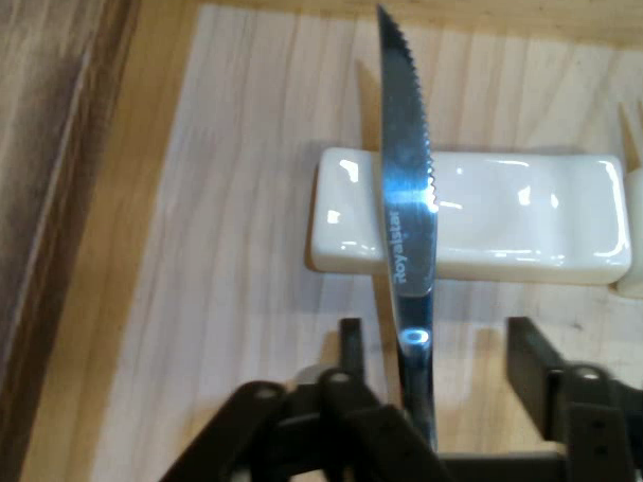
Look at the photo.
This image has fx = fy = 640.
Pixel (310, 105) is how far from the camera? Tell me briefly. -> 253 millimetres or so.
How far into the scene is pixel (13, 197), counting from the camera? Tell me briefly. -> About 136 millimetres.
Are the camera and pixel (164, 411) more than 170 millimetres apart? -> yes
